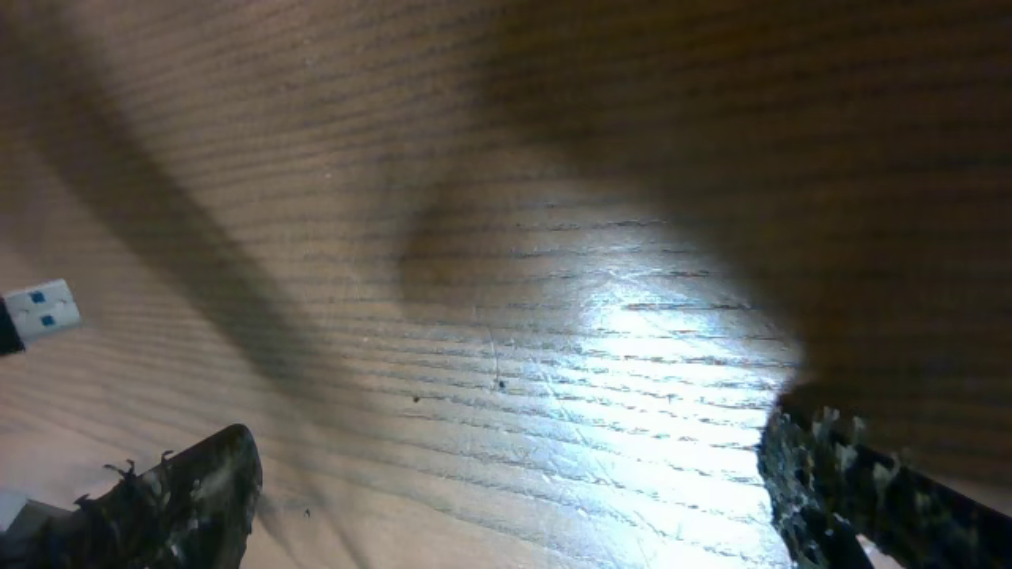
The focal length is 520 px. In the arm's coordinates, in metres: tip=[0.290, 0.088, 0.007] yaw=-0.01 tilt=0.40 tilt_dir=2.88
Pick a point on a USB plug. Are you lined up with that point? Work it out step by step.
USB plug: at (40, 313)
Where the gripper would land: (539, 408)
Gap right in the image ≈ -0.136 m
Gap up in the image ≈ 0.010 m
Image right, in the arm's axes = (cos(yaw), sin(yaw)) = (cos(-0.01), sin(-0.01)) = (1.000, -0.010)
Image up, in the arm's axes = (-sin(yaw), cos(yaw)) = (0.010, 1.000)
Move = gap right · image right + gap up · image up = -0.136 · (1.000, -0.010) + 0.010 · (0.010, 1.000) = (-0.136, 0.011) m
Target = tip + move = (0.290, 0.088) + (-0.136, 0.011) = (0.154, 0.099) m
Distance to move = √((-0.136)² + 0.011²) = 0.136 m
Lined up (within 0.02 m)? 0.136 ≥ 0.02, so no
